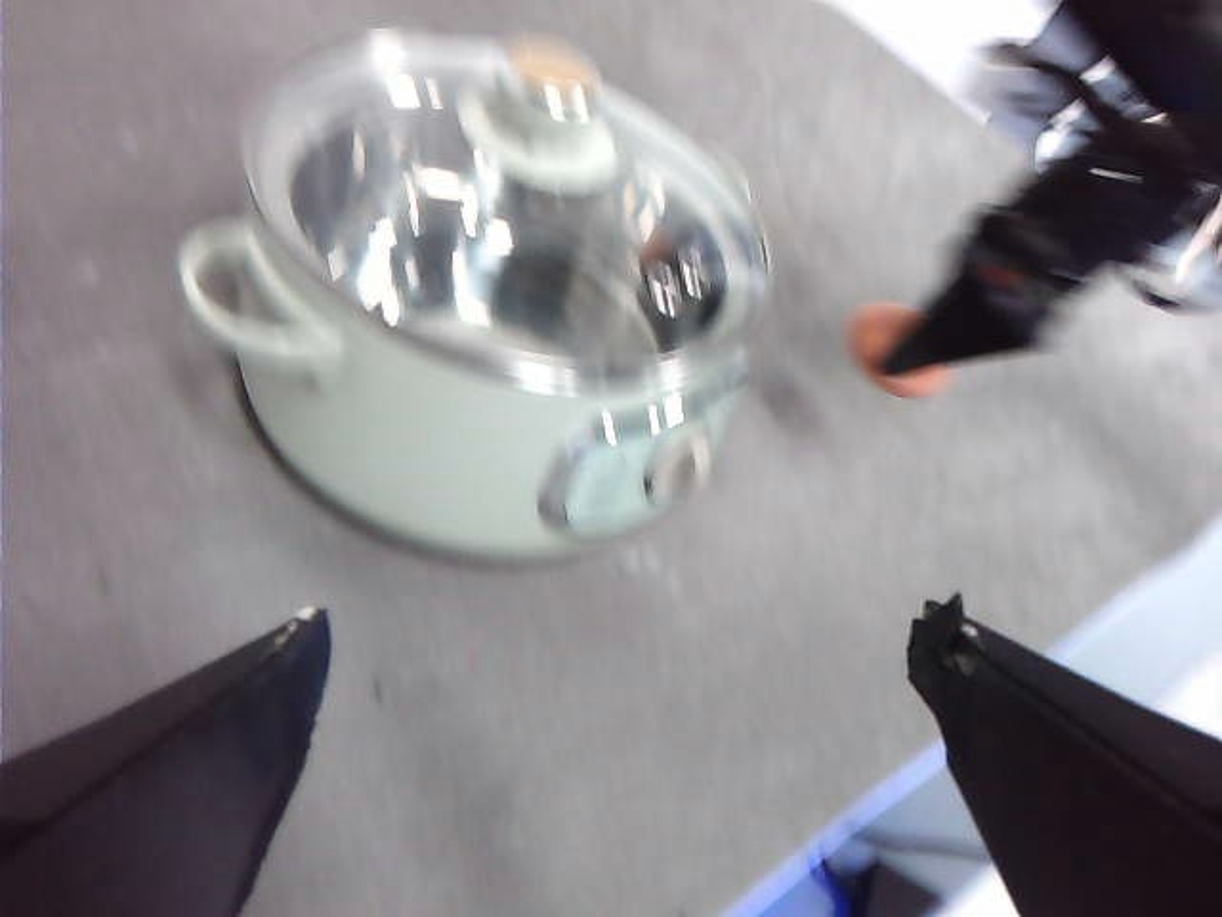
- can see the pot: Y.
